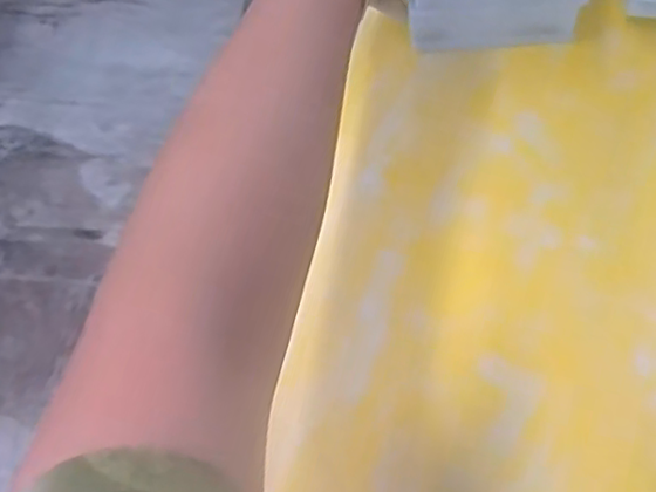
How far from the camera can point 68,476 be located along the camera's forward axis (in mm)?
193

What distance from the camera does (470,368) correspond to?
0.41m

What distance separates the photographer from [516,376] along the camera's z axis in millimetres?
409

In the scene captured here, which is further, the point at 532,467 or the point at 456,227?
the point at 456,227

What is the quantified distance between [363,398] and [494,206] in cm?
13.0

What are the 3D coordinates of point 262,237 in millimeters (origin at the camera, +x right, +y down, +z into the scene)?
(-20, -3, 248)

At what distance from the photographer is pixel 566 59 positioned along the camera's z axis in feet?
1.51

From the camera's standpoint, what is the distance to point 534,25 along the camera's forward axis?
0.45 meters

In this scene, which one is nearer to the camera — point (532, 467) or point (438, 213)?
point (532, 467)

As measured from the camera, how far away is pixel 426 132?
0.46 meters

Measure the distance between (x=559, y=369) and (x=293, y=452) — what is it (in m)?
0.14

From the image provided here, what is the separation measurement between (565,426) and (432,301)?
0.09 metres

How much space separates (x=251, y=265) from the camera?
0.24 meters

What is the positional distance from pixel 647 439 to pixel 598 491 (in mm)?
37

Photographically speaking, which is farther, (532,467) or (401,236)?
(401,236)

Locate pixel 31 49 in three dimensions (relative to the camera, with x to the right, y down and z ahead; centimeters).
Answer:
(-43.8, -29.5, 118.3)

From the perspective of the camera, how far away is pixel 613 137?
17.47 inches

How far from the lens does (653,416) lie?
1.300 feet

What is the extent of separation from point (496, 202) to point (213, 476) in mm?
280

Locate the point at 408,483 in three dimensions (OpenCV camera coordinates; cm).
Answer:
(4.2, 11.9, 40.1)

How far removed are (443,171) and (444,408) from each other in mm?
134
